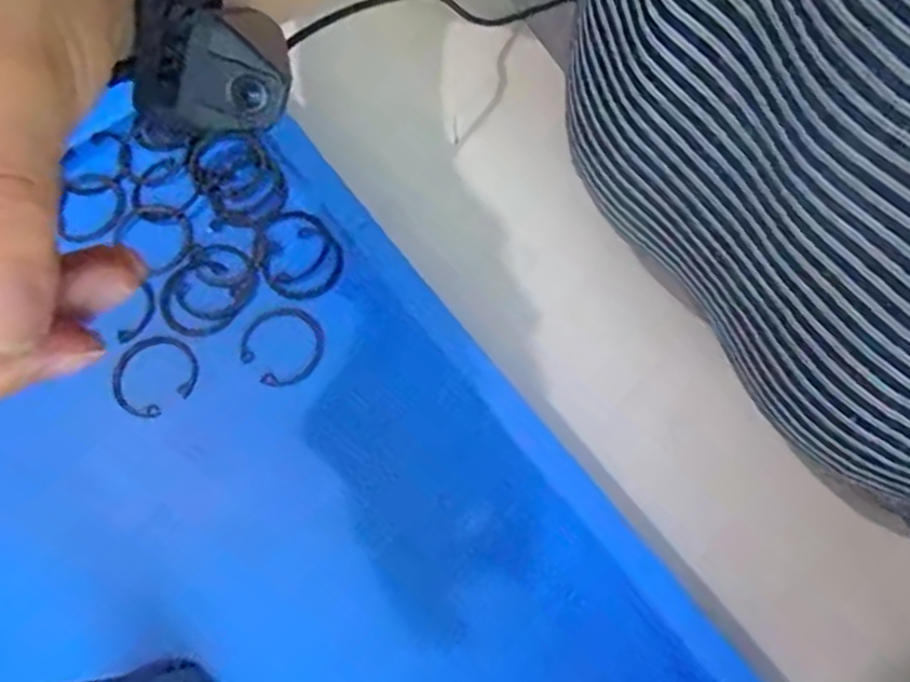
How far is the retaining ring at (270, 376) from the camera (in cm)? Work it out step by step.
Opposite edges: (240, 347), (324, 347)
Real size ~ 3.7 cm
Apparent size = 324 - 240 = 84 px
Focal length ~ 720 px
Depth = focal length * real size / apparent size = 720 * 3.7 / 84 = 31.7 cm
